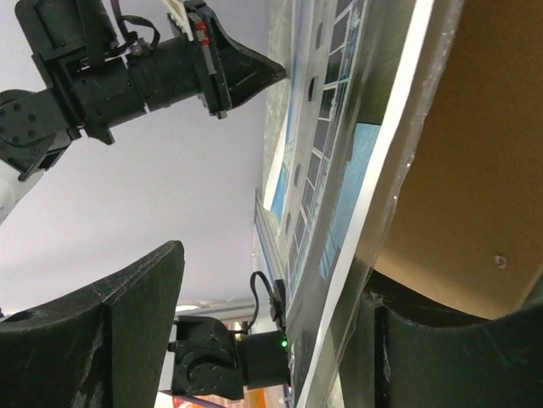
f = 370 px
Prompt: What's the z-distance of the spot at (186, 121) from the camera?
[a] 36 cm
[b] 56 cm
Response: b

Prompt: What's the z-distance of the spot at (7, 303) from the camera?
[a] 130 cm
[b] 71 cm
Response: b

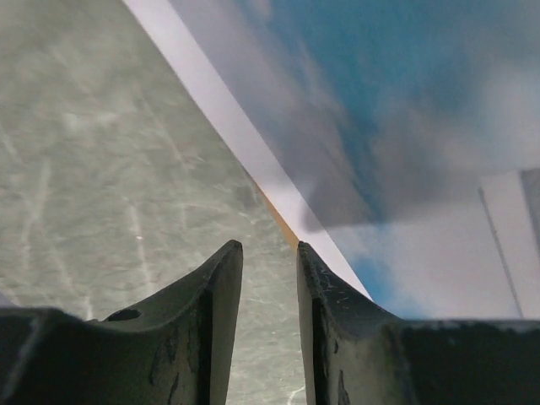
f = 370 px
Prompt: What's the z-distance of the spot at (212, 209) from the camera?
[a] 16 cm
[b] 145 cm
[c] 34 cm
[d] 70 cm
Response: a

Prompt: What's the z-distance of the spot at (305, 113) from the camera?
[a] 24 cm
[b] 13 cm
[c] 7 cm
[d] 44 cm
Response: b

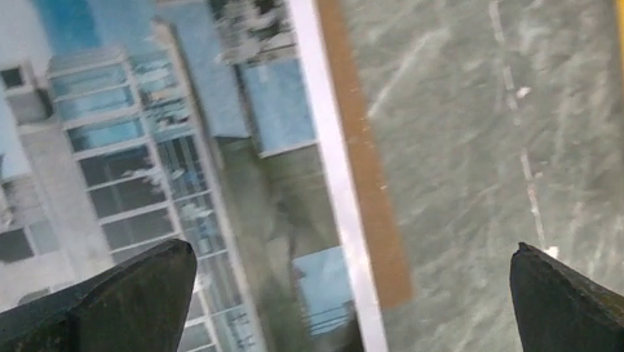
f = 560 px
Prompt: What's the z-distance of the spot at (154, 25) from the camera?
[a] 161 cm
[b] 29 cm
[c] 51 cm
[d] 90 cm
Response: b

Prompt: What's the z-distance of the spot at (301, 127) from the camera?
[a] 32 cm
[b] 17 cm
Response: a

